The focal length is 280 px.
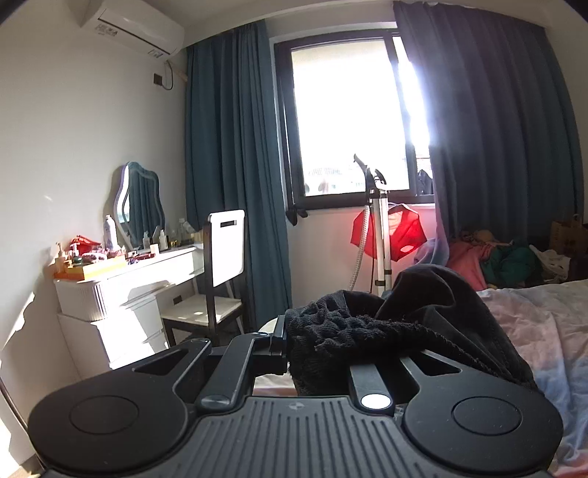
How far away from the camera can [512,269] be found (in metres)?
1.08

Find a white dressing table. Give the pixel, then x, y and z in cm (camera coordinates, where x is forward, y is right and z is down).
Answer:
[129, 291], at (104.0, -73.4, 15.4)

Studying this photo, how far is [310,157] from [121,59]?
1640 millimetres

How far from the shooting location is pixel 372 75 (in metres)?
1.71

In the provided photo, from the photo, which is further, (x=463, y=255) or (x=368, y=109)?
(x=368, y=109)

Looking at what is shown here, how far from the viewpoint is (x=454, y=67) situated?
1.29 meters

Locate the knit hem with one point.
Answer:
(346, 331)

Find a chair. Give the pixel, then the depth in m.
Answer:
[221,279], 1.414 m

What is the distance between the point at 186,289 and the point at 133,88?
156.5 centimetres

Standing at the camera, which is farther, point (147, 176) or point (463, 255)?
point (147, 176)

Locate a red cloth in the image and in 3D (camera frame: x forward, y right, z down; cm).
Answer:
(401, 237), at (143.1, 57.3, -10.2)

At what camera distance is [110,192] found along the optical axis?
1359mm

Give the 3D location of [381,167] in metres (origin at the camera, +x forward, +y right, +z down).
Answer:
(1.869, 0.616, -0.641)

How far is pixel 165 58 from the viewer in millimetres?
1582

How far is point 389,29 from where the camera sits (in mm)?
1509

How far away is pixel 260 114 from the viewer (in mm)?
1833

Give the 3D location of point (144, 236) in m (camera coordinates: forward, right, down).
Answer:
(1.624, -1.004, -0.128)

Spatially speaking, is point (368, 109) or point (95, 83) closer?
point (95, 83)

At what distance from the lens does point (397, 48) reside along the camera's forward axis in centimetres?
156.1

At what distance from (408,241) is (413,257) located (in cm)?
12.2

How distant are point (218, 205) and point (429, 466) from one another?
2.16 metres
